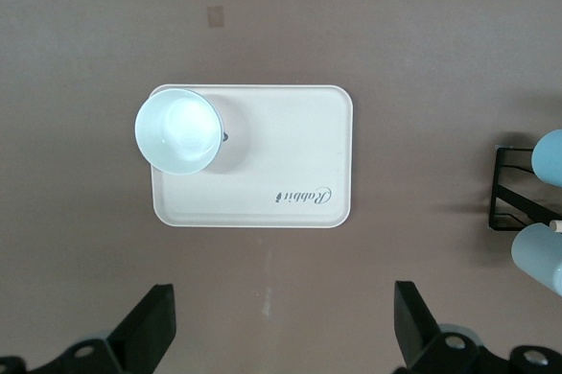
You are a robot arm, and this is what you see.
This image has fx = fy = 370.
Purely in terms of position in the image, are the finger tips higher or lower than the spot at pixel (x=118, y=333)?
The finger tips are higher in the image.
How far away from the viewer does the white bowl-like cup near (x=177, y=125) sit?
The camera is 54.9 centimeters from the white bowl-like cup near (x=177, y=125).
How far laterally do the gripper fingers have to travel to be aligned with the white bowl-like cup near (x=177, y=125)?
Looks like 18.6 centimeters to the left.
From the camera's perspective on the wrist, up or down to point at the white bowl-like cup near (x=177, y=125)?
Up, toward the white bowl-like cup near (x=177, y=125).
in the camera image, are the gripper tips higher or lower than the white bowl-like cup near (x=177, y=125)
In the camera image, the gripper tips appear lower than the white bowl-like cup near (x=177, y=125).
